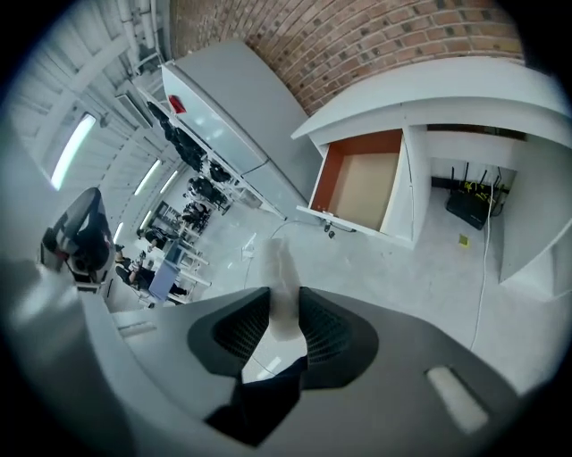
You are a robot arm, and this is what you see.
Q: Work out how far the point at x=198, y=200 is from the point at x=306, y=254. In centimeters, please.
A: 597.6
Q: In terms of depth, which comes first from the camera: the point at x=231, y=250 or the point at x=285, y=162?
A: point at x=285, y=162
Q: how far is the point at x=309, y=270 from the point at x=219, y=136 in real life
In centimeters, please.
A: 110.1
